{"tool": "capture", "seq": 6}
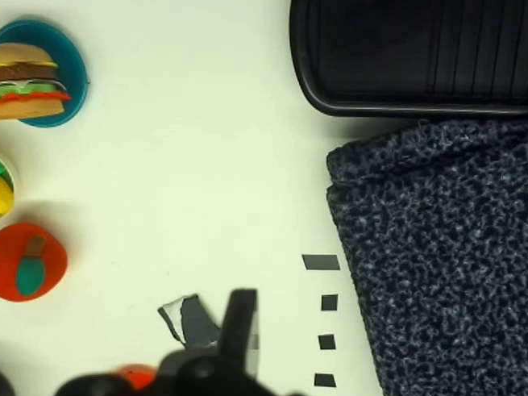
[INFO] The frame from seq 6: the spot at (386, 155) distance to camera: 53.0 centimeters.
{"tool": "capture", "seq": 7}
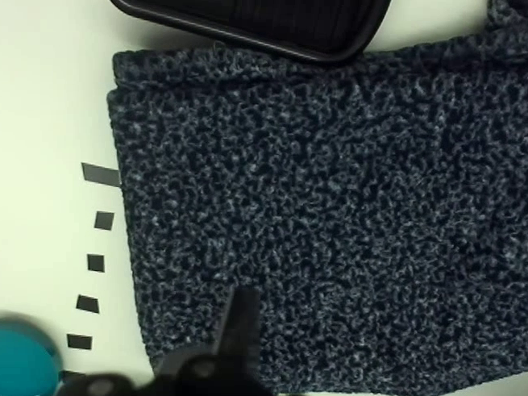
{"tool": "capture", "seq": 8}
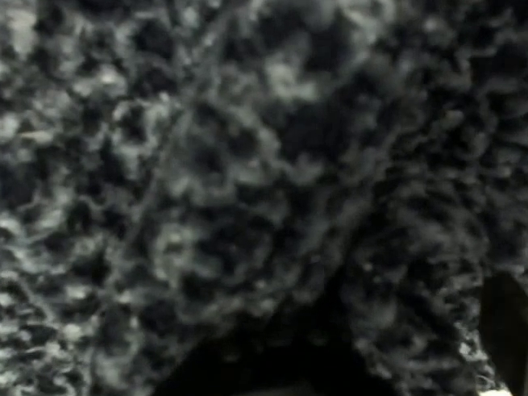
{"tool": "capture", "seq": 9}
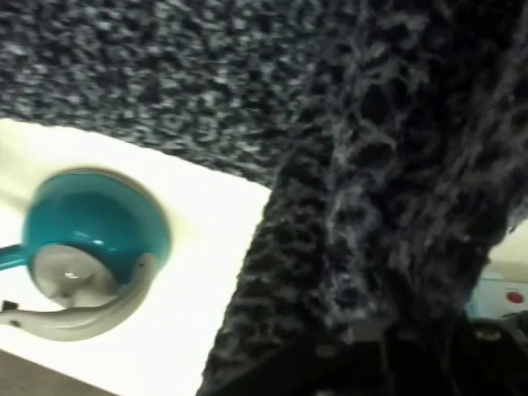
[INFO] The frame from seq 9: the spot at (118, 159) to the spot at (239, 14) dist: 18.8 centimeters.
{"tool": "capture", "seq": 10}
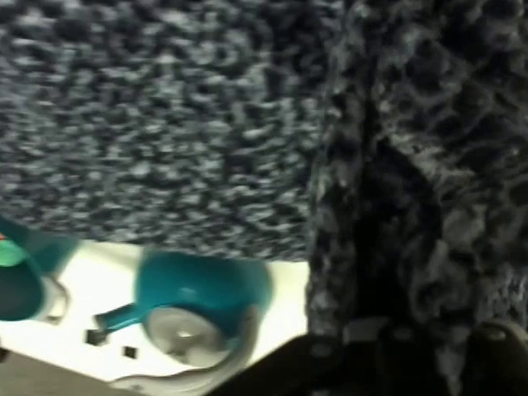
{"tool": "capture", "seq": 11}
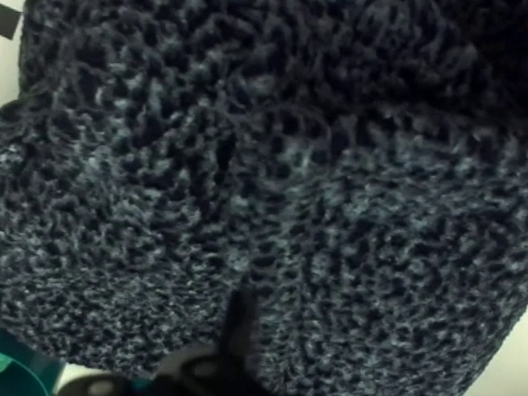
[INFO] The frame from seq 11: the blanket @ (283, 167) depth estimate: 20.8 centimeters.
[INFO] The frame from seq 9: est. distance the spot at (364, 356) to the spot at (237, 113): 27.8 centimeters.
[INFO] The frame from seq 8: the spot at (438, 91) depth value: 13.5 centimeters.
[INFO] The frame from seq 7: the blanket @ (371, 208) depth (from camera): 55.4 centimeters.
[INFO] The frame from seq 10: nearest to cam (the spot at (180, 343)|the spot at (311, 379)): The spot at (311, 379).
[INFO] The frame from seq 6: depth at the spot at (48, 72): 55.9 centimeters.
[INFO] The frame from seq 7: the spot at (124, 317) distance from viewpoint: 67.5 centimeters.
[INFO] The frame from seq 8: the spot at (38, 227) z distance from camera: 14.2 centimeters.
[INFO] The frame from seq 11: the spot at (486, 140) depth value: 21.3 centimeters.
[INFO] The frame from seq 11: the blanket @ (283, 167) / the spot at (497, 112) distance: 9.8 centimeters.
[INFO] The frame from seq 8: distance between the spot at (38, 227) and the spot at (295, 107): 7.4 centimeters.
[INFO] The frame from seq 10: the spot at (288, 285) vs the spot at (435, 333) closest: The spot at (435, 333).
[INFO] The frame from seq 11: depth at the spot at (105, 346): 39.6 centimeters.
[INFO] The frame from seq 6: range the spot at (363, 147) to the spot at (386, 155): 2.2 centimeters.
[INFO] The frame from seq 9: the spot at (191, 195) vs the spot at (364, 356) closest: The spot at (364, 356).
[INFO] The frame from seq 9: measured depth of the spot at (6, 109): 40.4 centimeters.
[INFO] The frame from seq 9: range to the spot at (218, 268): 55.2 centimeters.
